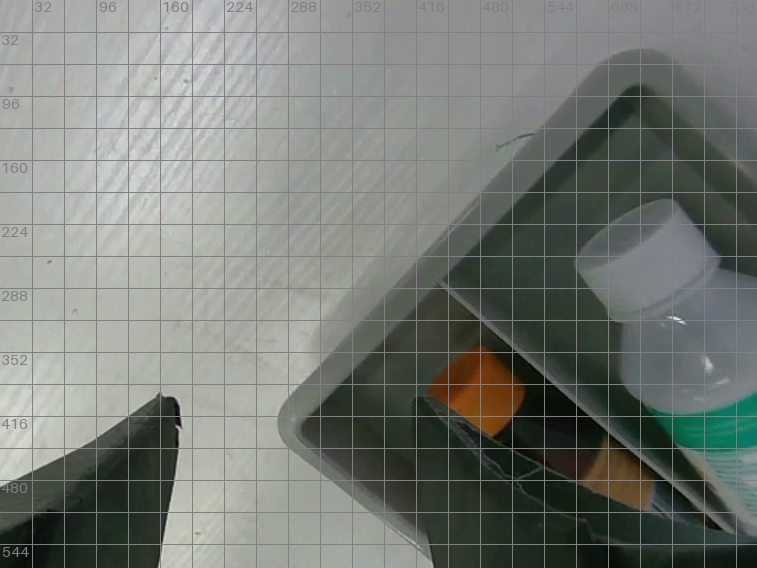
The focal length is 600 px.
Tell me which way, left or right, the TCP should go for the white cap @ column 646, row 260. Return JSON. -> {"value": "right"}
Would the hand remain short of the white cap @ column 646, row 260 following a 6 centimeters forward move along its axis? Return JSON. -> {"value": false}
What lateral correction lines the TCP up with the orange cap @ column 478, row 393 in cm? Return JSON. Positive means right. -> {"right_cm": 5}
